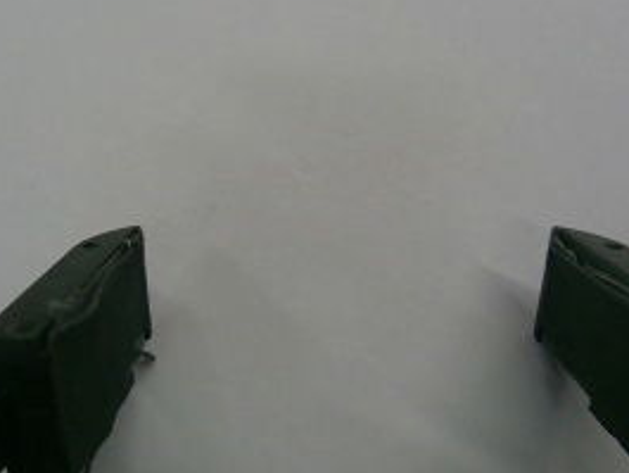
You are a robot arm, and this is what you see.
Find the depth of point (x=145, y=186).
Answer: 12.1 centimeters
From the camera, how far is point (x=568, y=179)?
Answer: 12.6 centimeters
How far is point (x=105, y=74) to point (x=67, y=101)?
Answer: 1.2 centimeters
